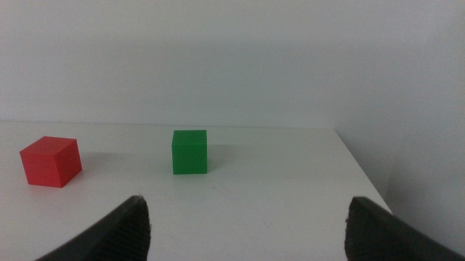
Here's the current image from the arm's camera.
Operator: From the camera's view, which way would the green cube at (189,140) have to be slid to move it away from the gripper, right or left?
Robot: left
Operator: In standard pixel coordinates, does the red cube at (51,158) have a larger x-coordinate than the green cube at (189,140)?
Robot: no
